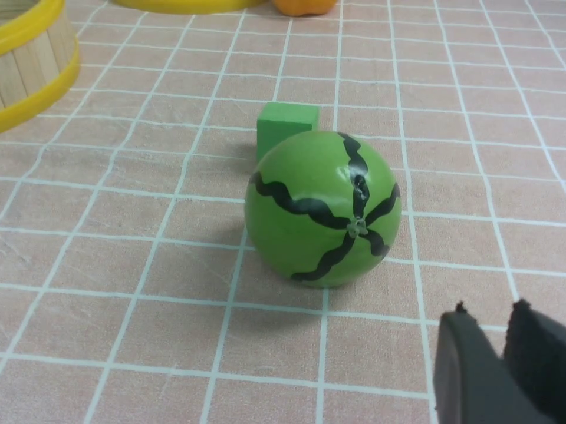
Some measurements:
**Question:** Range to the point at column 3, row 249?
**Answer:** 30.4 cm

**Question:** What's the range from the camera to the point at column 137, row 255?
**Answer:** 30.1 cm

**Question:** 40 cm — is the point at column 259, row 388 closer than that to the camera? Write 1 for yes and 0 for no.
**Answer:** 1

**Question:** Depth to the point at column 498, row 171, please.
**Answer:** 35.3 cm

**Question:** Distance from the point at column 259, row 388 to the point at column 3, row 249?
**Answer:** 17.2 cm

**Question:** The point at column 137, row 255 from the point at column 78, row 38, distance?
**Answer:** 29.1 cm

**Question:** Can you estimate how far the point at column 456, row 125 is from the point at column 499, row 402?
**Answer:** 33.0 cm

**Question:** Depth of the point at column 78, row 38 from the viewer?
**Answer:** 49.6 cm

